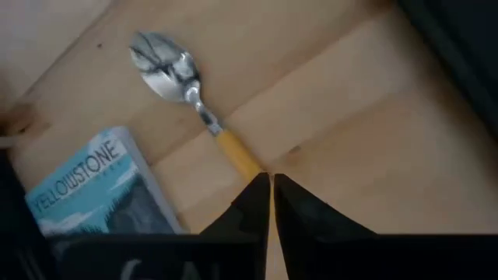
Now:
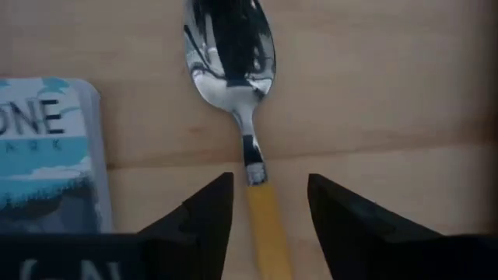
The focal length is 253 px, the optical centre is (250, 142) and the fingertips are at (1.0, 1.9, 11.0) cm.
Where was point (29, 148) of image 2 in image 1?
[111, 169]
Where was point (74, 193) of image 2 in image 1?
[136, 185]
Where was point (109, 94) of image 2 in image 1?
[130, 125]
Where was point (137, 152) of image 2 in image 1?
[160, 148]
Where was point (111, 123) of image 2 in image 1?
[137, 139]
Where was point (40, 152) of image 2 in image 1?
[115, 169]
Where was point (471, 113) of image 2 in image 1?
out of view
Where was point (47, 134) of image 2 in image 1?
[113, 159]
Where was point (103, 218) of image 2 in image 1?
[154, 193]
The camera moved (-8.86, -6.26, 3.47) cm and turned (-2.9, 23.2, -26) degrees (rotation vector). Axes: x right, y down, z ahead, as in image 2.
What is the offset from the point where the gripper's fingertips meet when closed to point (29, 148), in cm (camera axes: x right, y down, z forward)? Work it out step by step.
Match in image 1: (111, 169)
Lens distortion: small
Without the rotation = (111, 169) rotated by (2.9, -23.2, 26) degrees = (-63, 45)
Disparity in y = 45 - 148 = -103 px
Pixels from centre = 45 - 142 = -97 px
Depth = (focal length * move down - pixels from centre * move ahead) / disparity = (253 * (-6.26) - (-97) * 3.47) / (-103) = (-1583.78 - (-336.59)) / (-103) = -1247.19 / (-103) = 12.1 cm
Right of the camera = (x - centre x) * depth / focal length = (29 - 250) * 12.1 / 253 = -10.6 cm
Down from the camera = (y - centre y) * depth / focal length = (148 - 142) * 12.1 / 253 = 0.3 cm
From the fingertips = (right, down, depth) - fingertips = (-10.6, 0.3, 12.1) - (1.0, 1.9, 11.0) = (-11.6, -1.6, 1.1) cm
Is that point where the fingertips would close? no
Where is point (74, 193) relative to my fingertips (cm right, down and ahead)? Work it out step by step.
Match in image 1: (136, 185)
Lens distortion: small
Without the rotation = (136, 185) rotated by (2.9, -23.2, 26) degrees = (-30, 83)
Disparity in y = 83 - 193 = -110 px
Pixels from centre = 83 - 142 = -59 px
Depth = (focal length * move down - pixels from centre * move ahead) / disparity = (253 * (-6.26) - (-59) * 3.47) / (-110) = (-1583.78 - (-204.73)) / (-110) = -1379.05 / (-110) = 12.5 cm
Right of the camera: about -8.9 cm
Down from the camera: about 2.6 cm
From the fingertips = (right, down, depth) - fingertips = (-8.9, 2.6, 12.5) - (1.0, 1.9, 11.0) = (-9.9, 0.7, 1.5) cm
Is that point where the fingertips would close? no
